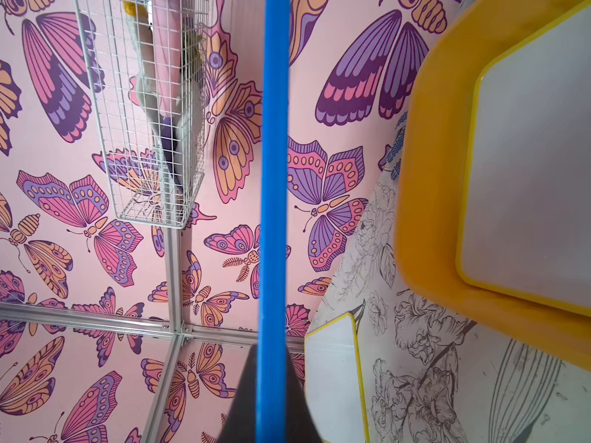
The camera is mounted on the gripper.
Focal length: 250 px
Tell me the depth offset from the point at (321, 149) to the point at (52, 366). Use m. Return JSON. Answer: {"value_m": 0.120}
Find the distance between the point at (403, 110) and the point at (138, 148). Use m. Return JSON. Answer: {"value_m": 0.474}
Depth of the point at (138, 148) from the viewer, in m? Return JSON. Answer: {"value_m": 0.432}
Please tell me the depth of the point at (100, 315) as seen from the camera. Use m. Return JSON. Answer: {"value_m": 0.680}
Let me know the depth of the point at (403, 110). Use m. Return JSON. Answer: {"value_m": 0.437}
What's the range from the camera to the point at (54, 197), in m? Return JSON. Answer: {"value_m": 0.472}
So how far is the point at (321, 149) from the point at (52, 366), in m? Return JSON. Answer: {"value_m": 0.841}
